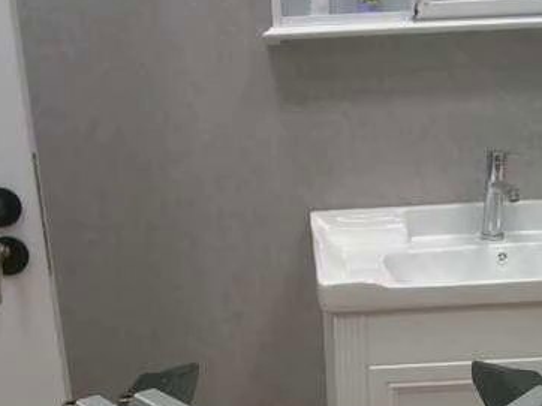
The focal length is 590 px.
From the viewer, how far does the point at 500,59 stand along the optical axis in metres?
0.15

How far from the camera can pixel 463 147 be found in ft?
0.51

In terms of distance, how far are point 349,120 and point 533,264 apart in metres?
0.06

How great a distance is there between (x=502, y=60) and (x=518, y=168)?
0.03 metres

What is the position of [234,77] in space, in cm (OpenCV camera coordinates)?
(-0.9, -3.2, 15.4)

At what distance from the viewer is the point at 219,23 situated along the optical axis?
0.15m

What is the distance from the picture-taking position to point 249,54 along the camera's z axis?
15.3 centimetres

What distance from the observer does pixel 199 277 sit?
16.0 centimetres

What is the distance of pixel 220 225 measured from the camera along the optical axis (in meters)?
0.16

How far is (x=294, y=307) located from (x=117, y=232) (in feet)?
0.17

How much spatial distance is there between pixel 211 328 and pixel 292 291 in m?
0.03

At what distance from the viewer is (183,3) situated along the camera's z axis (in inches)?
5.97

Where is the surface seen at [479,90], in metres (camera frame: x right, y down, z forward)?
(0.055, -0.030, 0.154)

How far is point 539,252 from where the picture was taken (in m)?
0.15

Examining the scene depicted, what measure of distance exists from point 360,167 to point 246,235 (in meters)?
0.04

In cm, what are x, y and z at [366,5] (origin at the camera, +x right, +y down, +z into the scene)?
(2.4, -5.0, 15.1)

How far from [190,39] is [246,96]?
0.02m

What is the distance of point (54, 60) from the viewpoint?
154 millimetres
